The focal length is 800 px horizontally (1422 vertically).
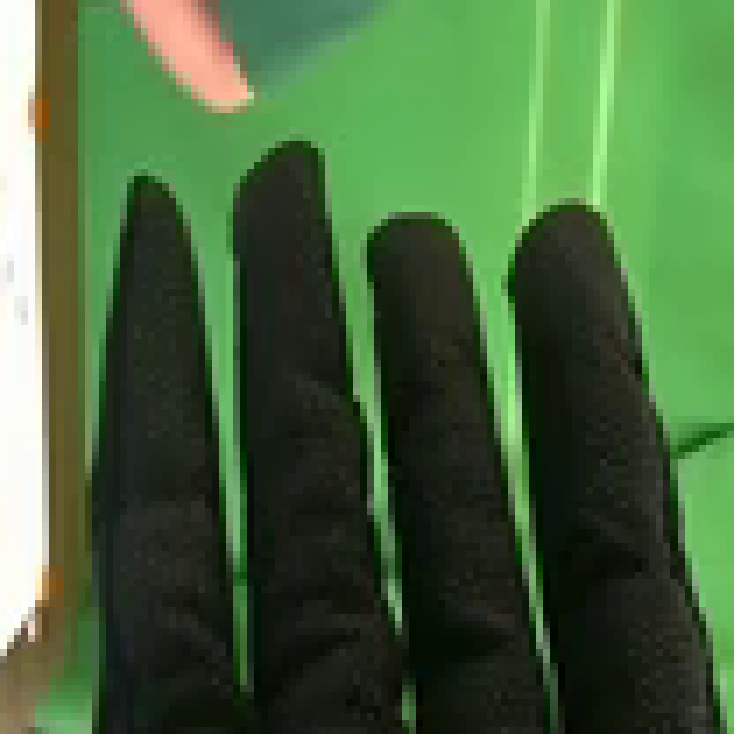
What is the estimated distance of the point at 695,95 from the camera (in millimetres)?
1329

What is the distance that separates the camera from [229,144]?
1.366 meters

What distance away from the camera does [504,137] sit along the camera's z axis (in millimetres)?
1349

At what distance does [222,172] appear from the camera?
1368 millimetres

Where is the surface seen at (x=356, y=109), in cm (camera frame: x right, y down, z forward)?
(-1.5, -23.7, 135.0)

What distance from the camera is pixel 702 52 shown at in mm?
1315

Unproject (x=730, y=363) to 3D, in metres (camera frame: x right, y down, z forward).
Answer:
(0.665, -0.003, 1.423)

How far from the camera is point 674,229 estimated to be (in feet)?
4.497

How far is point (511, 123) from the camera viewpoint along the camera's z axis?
134.7 centimetres

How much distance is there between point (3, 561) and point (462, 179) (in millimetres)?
1071

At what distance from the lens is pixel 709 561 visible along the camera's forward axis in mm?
1483

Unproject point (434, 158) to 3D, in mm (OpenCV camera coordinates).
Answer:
(115, -194, 1356)

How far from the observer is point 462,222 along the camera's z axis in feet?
4.484
